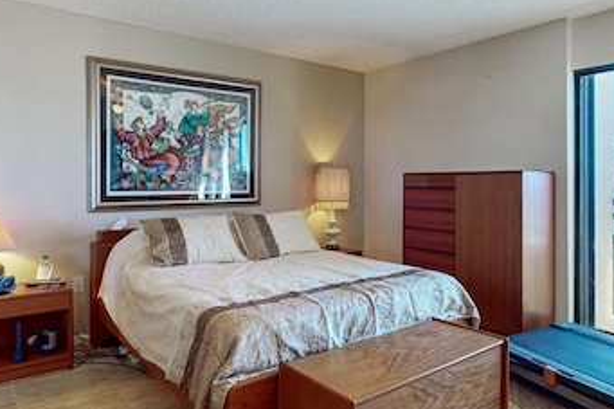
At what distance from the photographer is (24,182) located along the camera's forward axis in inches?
130

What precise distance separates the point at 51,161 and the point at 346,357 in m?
2.64

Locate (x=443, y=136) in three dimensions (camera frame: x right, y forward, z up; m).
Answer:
(1.28, 4.60, 0.61)

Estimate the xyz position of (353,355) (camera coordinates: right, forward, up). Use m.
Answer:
(0.21, 2.05, -0.68)

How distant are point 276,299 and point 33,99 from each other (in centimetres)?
238

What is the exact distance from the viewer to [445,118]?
4.60 metres

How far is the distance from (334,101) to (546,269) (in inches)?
104

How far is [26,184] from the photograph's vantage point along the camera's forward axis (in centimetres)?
330

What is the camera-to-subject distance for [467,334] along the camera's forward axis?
7.74 feet

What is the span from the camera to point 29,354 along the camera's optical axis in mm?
3055

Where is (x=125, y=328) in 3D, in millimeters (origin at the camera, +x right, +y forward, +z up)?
(-1110, 2774, -766)

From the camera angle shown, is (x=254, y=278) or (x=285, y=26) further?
(x=285, y=26)

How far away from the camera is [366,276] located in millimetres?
2849

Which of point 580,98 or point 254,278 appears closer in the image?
point 254,278

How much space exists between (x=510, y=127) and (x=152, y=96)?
2.94 m

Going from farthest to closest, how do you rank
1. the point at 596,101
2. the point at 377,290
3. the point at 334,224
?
the point at 334,224 → the point at 596,101 → the point at 377,290

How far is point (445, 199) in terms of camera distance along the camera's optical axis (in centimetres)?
388

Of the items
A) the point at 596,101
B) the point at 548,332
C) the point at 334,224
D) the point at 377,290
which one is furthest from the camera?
the point at 334,224

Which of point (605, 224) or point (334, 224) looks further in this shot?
point (334, 224)

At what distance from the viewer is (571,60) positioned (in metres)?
3.83

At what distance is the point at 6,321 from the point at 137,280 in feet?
3.94

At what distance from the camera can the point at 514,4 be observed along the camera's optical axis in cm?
355

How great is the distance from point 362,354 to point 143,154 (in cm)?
255
